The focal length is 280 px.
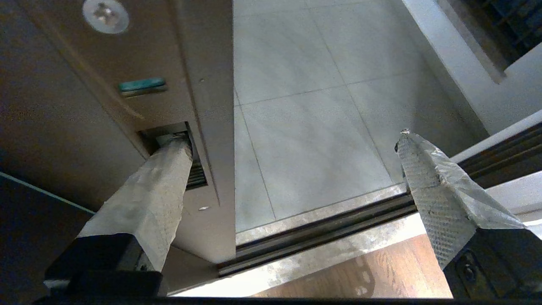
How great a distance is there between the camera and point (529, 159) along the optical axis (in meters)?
0.82

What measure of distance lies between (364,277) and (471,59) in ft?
4.39

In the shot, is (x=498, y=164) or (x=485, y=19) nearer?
(x=498, y=164)

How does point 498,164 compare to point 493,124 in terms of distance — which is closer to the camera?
point 498,164

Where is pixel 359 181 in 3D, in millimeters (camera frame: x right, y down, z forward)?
(441, 126, 1373)

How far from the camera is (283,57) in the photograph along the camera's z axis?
162.9 cm

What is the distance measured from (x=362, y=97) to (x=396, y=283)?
0.98 m

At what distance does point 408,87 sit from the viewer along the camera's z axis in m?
1.65

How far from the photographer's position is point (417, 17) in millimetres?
1797

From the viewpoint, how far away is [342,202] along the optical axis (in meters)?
1.32

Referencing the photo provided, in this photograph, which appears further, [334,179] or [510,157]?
[334,179]

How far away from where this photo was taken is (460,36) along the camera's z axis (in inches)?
61.02

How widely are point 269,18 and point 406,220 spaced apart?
142.5 cm

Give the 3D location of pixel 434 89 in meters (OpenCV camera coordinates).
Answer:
(0.996, -0.413, 1.662)

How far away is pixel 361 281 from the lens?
3.774 feet

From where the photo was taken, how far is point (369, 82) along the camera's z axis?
1.63 meters

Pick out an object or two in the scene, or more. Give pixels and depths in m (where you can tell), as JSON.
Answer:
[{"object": "recessed slot handle", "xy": [193, 169]}, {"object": "floor track", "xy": [322, 228], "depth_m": 1.238}]

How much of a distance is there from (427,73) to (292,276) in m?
1.47
